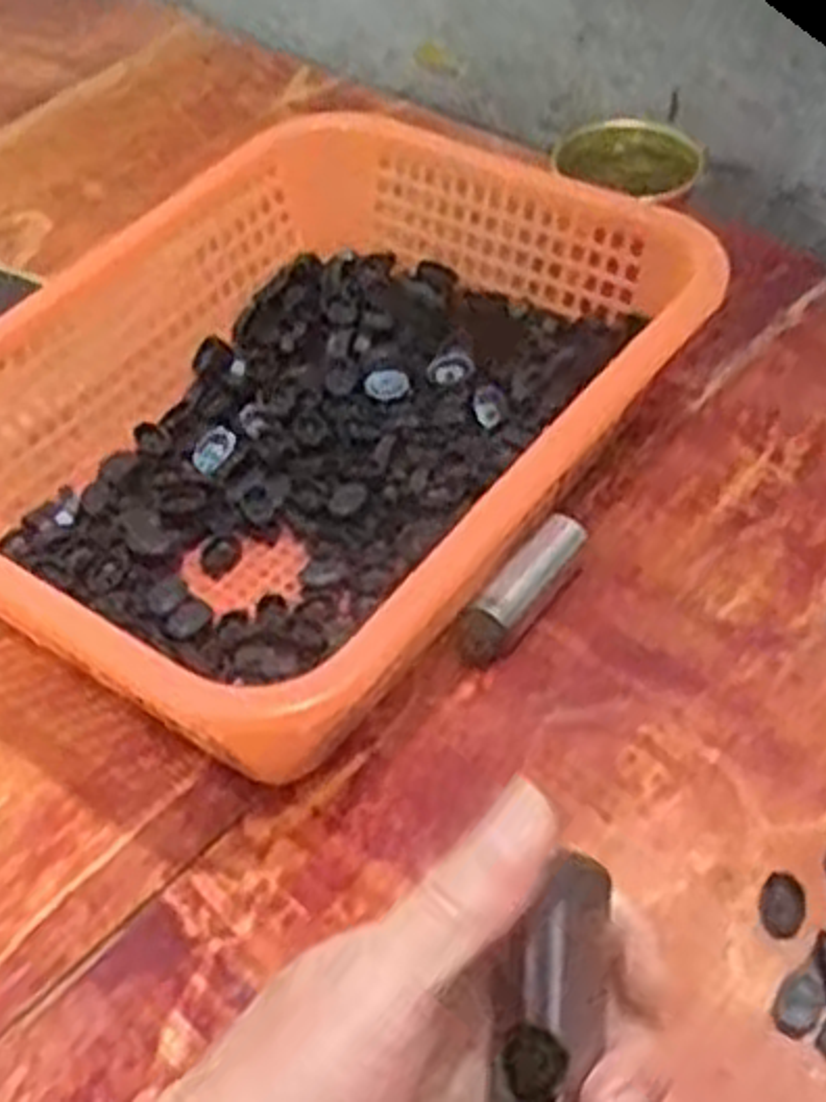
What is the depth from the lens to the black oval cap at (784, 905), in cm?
48.6
